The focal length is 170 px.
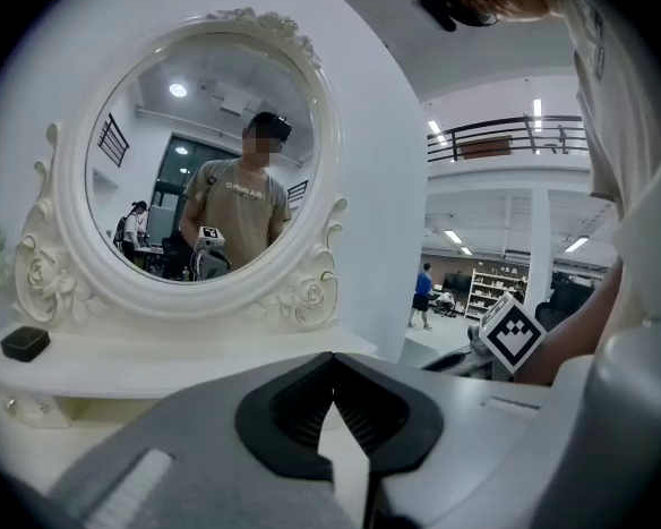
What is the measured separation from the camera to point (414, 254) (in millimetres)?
795

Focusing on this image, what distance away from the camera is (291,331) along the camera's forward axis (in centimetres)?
36.6

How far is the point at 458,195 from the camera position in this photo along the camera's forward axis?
234.7cm

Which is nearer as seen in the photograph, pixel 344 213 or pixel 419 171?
pixel 344 213

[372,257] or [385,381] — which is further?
[372,257]

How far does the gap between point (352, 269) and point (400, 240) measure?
0.992 feet

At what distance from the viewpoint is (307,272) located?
37.5 centimetres

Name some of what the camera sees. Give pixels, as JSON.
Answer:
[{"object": "mirror", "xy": [197, 175]}]

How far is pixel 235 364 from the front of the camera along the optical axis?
0.229m

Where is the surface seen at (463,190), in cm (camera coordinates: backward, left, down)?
(-213.9, -205.4, -116.2)

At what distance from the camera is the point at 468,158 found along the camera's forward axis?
218.9cm

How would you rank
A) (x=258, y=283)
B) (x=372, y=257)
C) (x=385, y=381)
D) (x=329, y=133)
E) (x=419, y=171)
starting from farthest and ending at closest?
(x=419, y=171), (x=372, y=257), (x=329, y=133), (x=258, y=283), (x=385, y=381)

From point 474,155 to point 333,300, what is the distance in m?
3.537

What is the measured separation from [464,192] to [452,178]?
0.975 feet

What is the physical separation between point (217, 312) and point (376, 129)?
2.283 feet

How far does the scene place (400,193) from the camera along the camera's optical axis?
0.634 metres

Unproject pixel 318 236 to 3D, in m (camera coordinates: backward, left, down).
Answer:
(-0.375, 0.026, -0.063)

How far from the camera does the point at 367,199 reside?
0.503 meters
